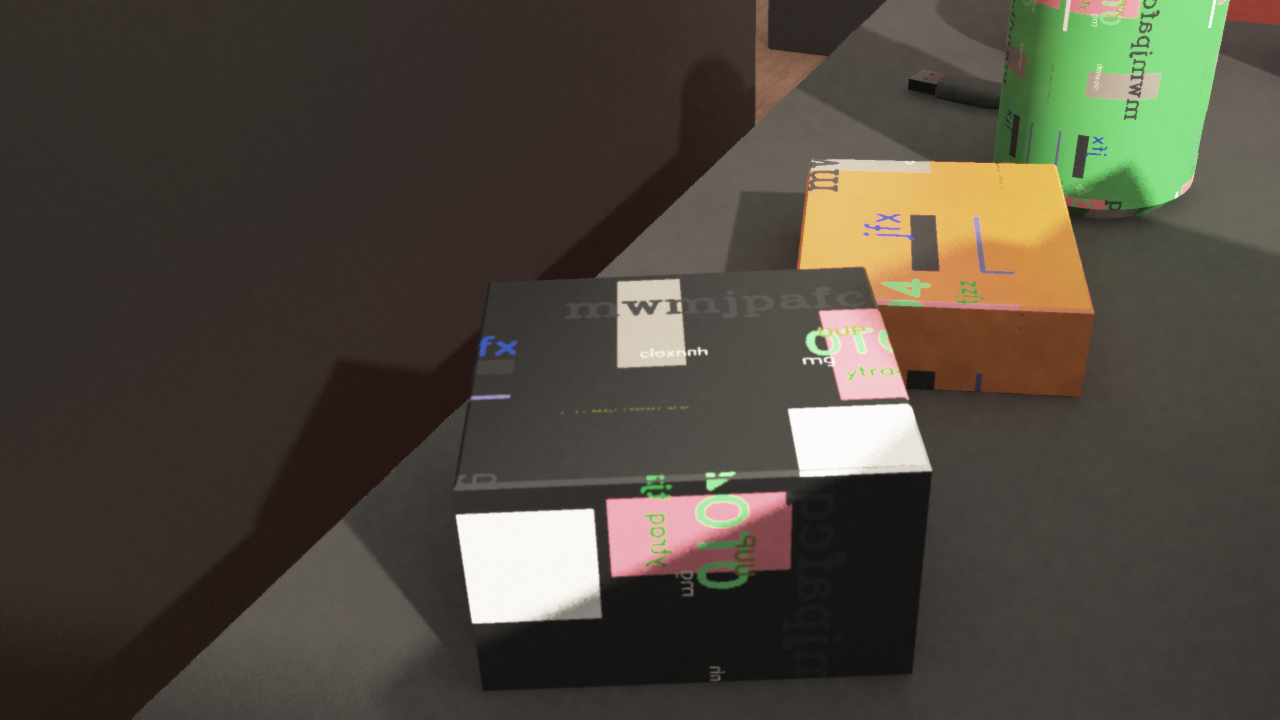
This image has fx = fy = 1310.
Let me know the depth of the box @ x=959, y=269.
The depth of the box @ x=959, y=269 is 0.338m.
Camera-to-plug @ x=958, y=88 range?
From the lens, the plug @ x=958, y=88 is about 0.495m away.
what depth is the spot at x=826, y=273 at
Relative to the camera, the spot at x=826, y=273 sits at a depth of 0.288m.
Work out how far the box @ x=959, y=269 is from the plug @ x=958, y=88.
A string stretched from the box @ x=959, y=269 to the plug @ x=958, y=88 would measure 0.180m.
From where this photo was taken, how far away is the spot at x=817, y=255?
The estimated depth of the spot at x=817, y=255 from the camera is 0.348m.
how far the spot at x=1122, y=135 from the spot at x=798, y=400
Between the spot at x=1122, y=135 and the spot at x=798, y=400, the distance is 0.200m.
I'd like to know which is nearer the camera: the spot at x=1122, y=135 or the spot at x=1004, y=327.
Of the spot at x=1122, y=135 and the spot at x=1004, y=327, the lower depth value goes to the spot at x=1004, y=327.
